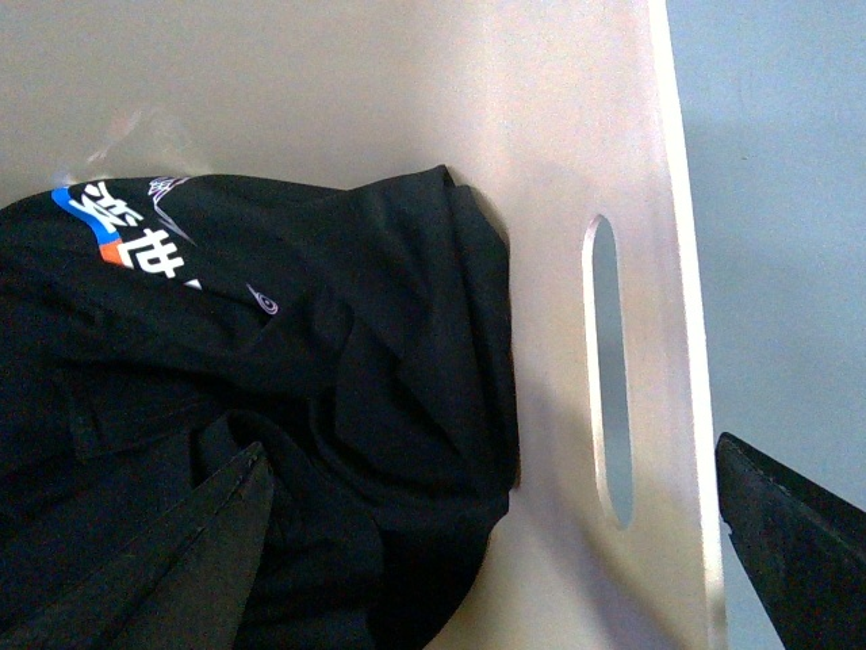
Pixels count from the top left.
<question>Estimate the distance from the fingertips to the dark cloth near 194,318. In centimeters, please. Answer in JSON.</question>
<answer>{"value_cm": 21.1}</answer>
